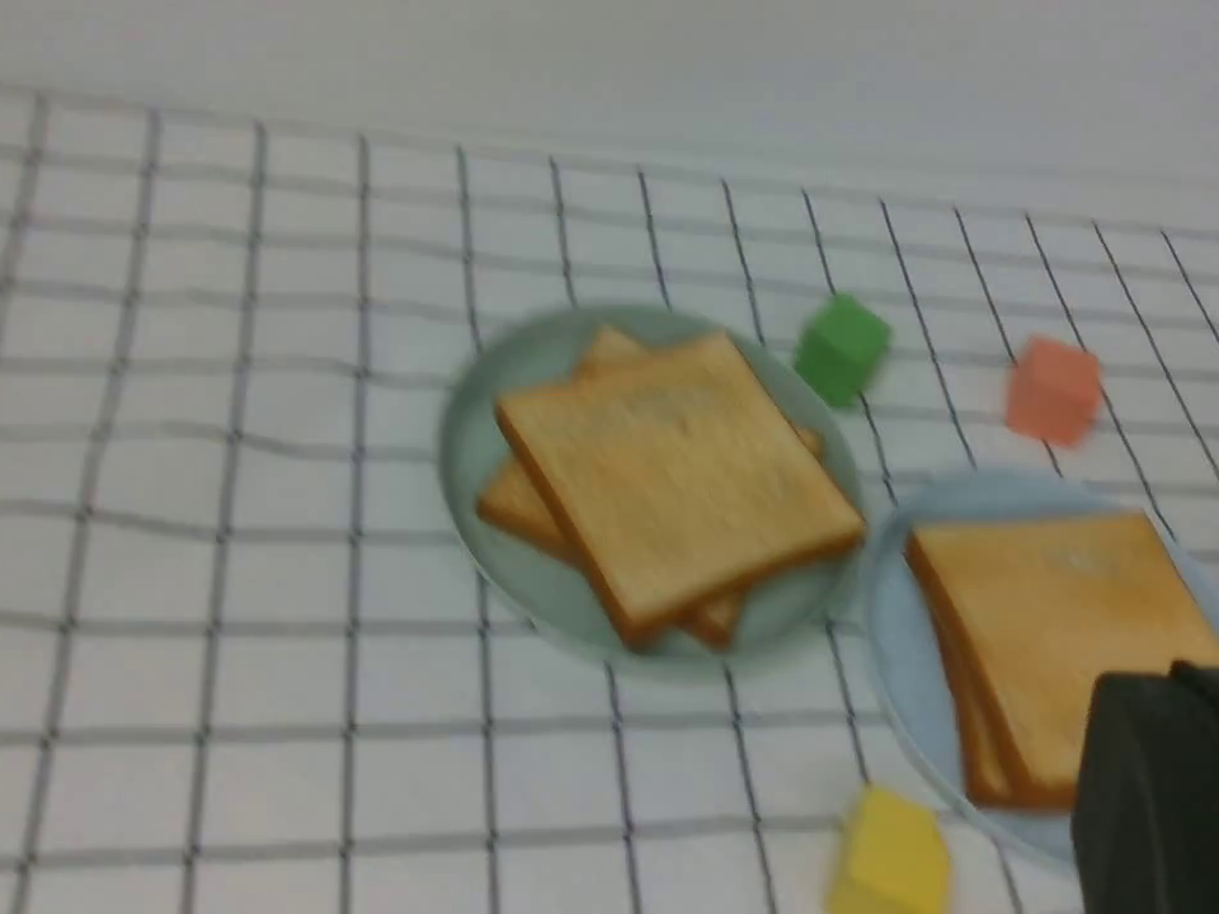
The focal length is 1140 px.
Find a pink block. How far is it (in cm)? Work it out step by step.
Location: (1054, 389)
Opposite edges: (1010, 378), (1097, 407)
Size in the image = √((1097 - 1010)² + (407 - 378)²) = 92 px
True size ≈ 4.6 cm
Distance = focal length · true size / size in the image = 1140 · 4.6 / 92 = 57.0 cm
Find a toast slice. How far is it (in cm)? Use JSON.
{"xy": [693, 499], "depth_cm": 48.1}
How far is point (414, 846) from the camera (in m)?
0.40
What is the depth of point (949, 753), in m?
0.47
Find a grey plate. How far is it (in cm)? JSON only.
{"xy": [530, 357], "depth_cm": 55.3}
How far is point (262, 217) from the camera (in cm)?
57.0
